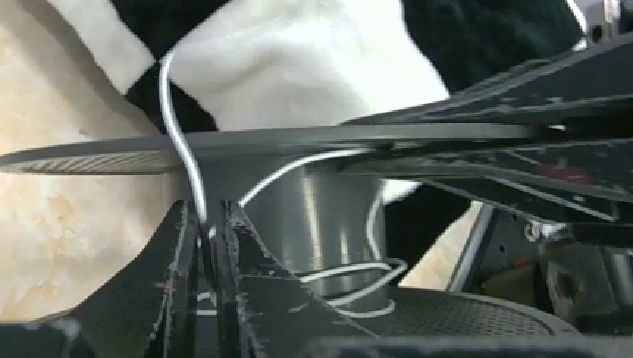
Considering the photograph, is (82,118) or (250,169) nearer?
(250,169)

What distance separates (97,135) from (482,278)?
13.35 inches

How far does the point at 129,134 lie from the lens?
17.41 inches

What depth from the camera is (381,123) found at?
176 millimetres

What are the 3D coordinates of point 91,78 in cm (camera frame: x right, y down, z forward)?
(-16.3, -7.3, 43.8)

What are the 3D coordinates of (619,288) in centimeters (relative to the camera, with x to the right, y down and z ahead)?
(19.1, 6.9, 45.1)

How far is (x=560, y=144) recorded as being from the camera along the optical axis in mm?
167

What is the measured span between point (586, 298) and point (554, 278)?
26mm

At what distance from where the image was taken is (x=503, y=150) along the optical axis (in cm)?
17.2

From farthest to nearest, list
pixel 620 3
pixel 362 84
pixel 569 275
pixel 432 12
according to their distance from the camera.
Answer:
pixel 569 275 → pixel 432 12 → pixel 362 84 → pixel 620 3

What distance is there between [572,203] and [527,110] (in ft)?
0.131

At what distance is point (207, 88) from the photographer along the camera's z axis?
0.381m

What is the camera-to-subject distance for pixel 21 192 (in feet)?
1.265

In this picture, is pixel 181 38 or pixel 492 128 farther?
pixel 181 38

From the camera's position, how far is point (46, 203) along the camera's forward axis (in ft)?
1.289

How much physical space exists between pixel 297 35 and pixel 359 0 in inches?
1.53

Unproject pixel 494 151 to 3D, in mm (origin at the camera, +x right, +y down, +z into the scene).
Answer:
(44, -7, 173)

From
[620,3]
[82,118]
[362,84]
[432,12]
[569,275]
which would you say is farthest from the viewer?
[569,275]

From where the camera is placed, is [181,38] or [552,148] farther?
[181,38]

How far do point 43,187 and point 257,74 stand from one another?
0.163m

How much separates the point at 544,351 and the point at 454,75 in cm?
35.5

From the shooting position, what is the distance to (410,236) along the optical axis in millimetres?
383

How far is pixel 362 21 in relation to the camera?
13.82 inches
